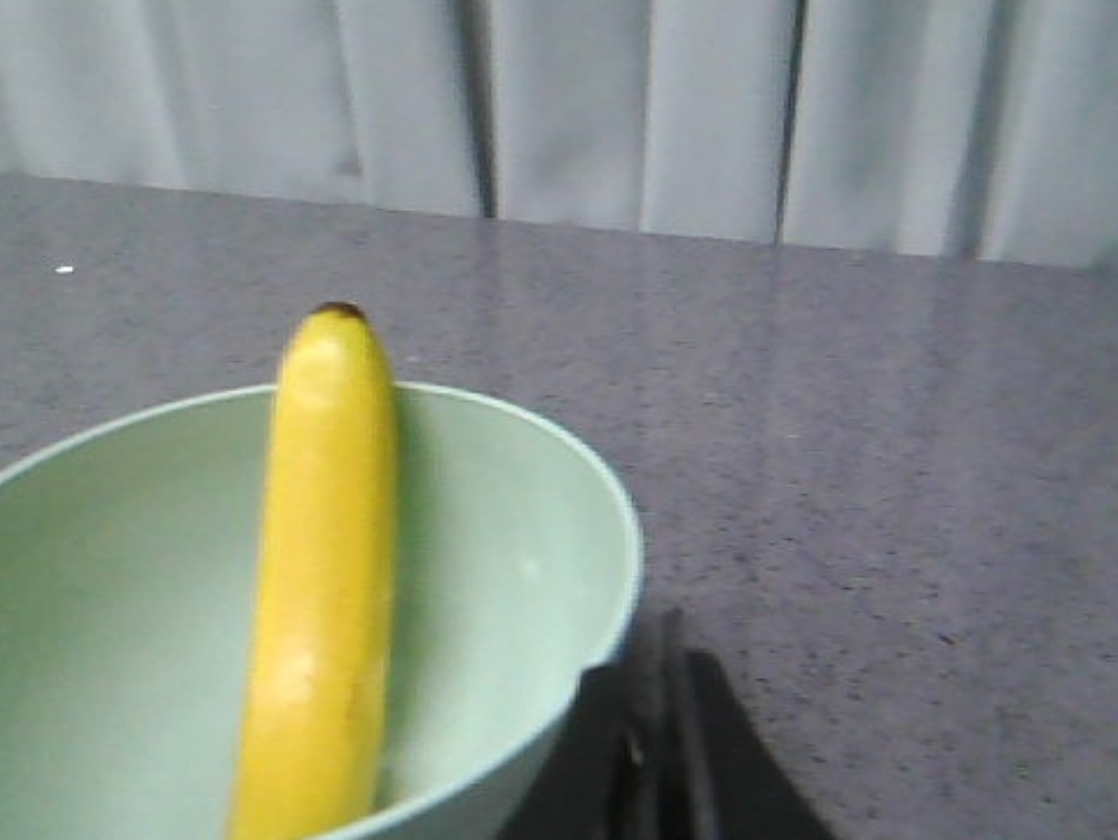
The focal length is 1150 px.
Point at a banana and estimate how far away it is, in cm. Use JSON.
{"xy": [323, 607], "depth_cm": 33.3}
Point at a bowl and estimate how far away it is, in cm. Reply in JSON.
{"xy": [73, 602], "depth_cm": 35.6}
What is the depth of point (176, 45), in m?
0.761
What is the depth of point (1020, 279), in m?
0.687
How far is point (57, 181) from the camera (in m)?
0.837
